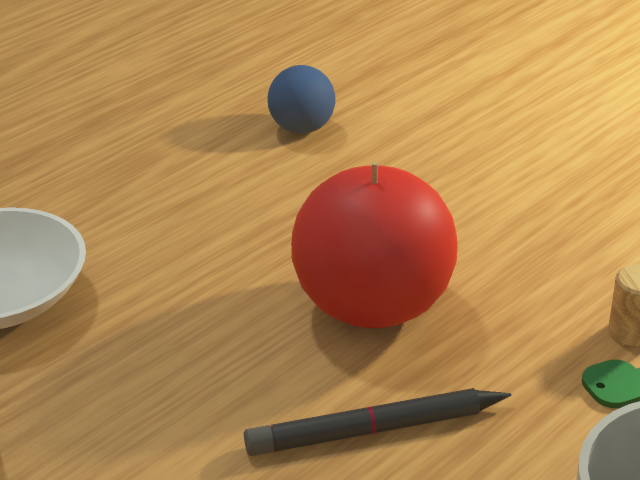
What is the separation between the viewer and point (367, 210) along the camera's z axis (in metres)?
0.58

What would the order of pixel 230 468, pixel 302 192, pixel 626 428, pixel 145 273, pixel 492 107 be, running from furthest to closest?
pixel 492 107 → pixel 302 192 → pixel 145 273 → pixel 230 468 → pixel 626 428

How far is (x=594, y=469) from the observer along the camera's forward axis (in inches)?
17.90

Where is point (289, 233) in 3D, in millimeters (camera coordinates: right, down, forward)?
(-16, -3, 686)

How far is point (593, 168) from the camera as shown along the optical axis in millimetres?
732

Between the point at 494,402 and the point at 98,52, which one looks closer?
the point at 494,402

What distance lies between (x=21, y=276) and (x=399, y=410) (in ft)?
0.70

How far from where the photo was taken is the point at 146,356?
608 mm

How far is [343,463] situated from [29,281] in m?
0.20

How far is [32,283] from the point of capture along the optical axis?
2.127ft

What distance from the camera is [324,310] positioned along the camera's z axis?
0.61m

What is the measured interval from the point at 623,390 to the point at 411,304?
0.10 meters

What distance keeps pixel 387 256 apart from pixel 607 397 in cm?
11.6

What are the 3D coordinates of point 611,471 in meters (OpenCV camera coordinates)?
(0.104, 0.083, 0.467)

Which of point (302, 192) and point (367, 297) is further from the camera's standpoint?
point (302, 192)

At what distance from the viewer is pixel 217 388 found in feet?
1.94

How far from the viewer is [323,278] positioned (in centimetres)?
58.7
